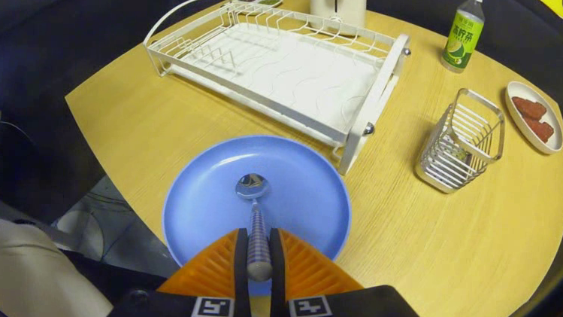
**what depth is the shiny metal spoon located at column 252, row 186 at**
243 mm from the camera.

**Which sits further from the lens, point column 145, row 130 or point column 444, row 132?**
My answer is point column 145, row 130.

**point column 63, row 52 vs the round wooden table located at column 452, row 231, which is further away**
That's point column 63, row 52.

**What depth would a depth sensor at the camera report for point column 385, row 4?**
The depth is 535 mm.

